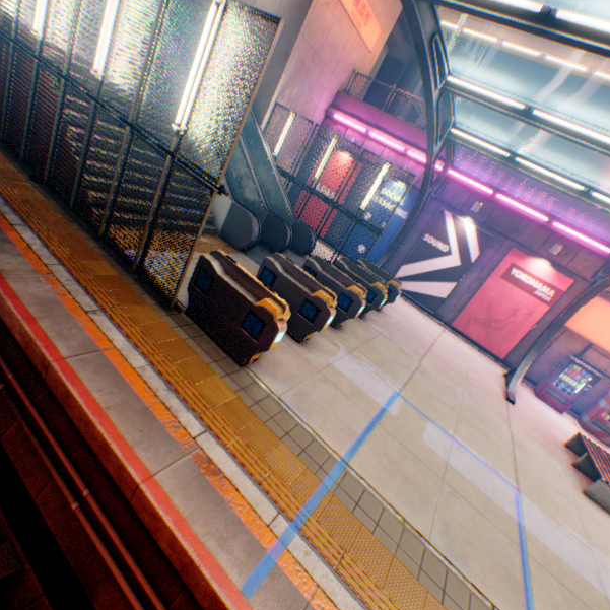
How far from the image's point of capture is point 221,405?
191 inches

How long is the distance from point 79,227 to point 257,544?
7194 mm

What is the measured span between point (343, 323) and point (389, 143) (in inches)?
426

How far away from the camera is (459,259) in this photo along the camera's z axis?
1510 cm

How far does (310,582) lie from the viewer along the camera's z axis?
342 cm

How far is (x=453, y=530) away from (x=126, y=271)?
7407mm

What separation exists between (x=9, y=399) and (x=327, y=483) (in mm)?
4411

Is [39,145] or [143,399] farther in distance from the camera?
[39,145]

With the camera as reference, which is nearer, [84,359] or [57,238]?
[84,359]

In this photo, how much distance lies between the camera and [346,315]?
8.99 metres

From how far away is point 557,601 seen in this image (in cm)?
476

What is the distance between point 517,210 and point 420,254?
14.0ft

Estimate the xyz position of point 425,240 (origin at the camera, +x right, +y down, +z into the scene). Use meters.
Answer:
(5.88, -3.16, 15.74)

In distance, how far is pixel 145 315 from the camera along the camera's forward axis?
577 centimetres

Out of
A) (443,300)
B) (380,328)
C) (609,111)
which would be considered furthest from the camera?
(609,111)

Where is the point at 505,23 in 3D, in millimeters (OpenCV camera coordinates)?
(3190, -4457, 5141)

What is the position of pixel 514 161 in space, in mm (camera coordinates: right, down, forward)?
(6814, -4659, 10533)

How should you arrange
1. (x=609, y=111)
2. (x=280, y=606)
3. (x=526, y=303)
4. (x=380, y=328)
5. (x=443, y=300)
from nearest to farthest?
(x=280, y=606), (x=380, y=328), (x=526, y=303), (x=443, y=300), (x=609, y=111)

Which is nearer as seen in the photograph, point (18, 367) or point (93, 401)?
point (93, 401)

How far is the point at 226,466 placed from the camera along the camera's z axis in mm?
4066

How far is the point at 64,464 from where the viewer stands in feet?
13.0

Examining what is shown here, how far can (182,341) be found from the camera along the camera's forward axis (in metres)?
5.64

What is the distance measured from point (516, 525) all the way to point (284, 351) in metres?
5.28
